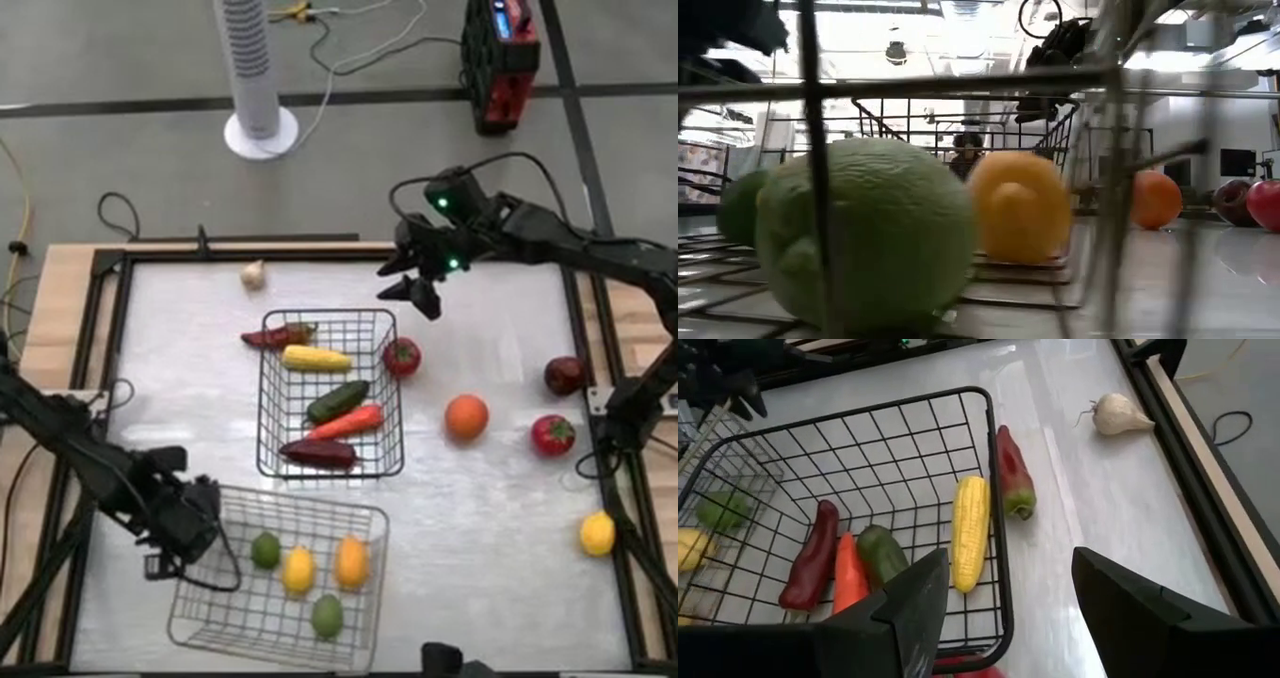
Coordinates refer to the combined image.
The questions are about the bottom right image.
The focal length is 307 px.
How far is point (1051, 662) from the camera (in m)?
0.257
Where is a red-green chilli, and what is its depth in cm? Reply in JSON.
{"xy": [1013, 470], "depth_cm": 32.3}
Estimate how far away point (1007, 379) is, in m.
0.457
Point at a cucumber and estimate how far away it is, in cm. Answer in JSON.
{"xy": [882, 555], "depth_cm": 30.0}
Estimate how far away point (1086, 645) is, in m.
0.260
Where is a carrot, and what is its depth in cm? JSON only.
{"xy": [847, 578], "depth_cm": 29.7}
